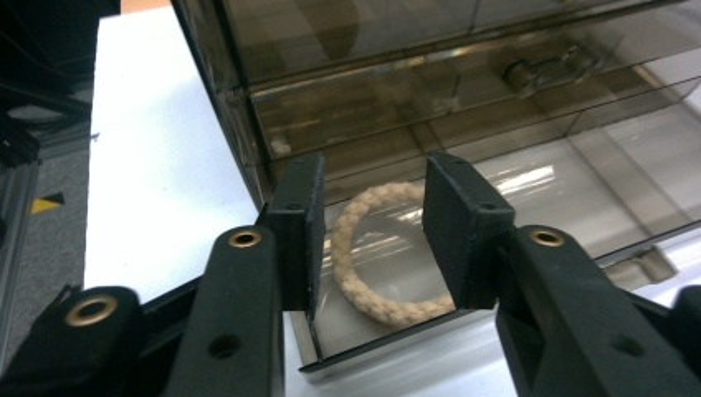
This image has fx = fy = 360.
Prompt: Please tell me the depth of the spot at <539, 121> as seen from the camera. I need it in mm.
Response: 184 mm.

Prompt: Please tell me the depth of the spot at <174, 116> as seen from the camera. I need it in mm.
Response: 205 mm.

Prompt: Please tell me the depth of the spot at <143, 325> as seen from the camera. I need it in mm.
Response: 62 mm.

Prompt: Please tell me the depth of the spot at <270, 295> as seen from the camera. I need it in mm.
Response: 60 mm.

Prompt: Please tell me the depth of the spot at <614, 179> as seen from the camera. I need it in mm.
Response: 172 mm.

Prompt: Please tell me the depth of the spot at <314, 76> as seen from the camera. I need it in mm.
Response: 108 mm.

